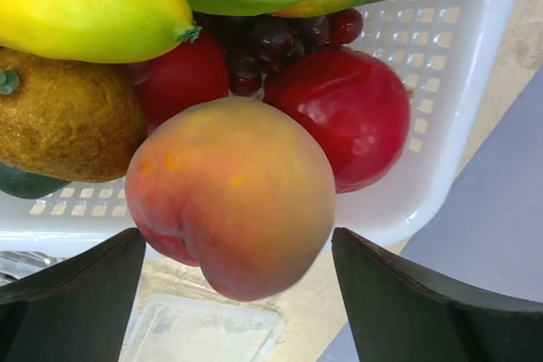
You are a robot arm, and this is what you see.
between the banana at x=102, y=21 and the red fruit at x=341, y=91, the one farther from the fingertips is the banana.
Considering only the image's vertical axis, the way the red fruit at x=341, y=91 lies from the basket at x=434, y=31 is down.
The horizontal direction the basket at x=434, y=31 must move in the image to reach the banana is left.
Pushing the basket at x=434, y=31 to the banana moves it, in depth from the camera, closer
